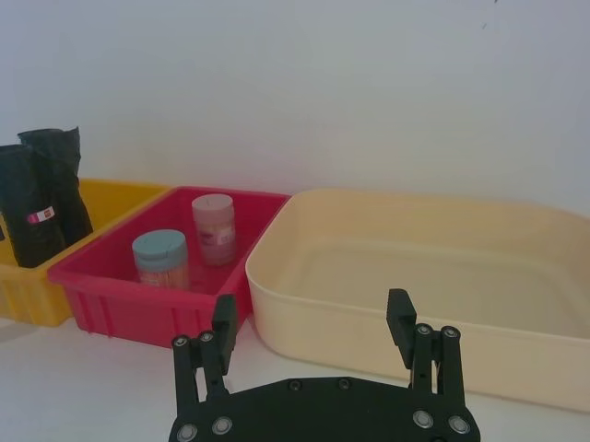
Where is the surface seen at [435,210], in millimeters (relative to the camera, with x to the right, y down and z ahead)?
(180, -14, 468)

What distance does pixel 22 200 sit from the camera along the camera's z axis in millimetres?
351

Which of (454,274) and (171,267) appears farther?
(454,274)

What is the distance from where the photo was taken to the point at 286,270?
44.0cm

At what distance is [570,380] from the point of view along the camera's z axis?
0.26 metres

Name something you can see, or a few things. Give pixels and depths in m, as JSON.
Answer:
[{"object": "bag", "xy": [26, 188], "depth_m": 0.349}]

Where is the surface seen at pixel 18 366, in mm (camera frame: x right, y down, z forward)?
(-247, 129, 319)

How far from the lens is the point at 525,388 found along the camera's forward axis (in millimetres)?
274

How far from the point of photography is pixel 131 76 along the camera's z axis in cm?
52.9

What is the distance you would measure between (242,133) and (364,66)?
193 millimetres

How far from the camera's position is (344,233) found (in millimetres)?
509

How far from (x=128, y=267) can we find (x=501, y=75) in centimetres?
47.9

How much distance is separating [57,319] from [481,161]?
0.51m

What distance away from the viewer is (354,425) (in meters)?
0.10

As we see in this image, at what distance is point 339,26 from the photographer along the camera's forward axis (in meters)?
0.43

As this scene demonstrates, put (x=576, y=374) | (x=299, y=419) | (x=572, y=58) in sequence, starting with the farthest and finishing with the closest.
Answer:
(x=572, y=58)
(x=576, y=374)
(x=299, y=419)

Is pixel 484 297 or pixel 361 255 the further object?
pixel 361 255
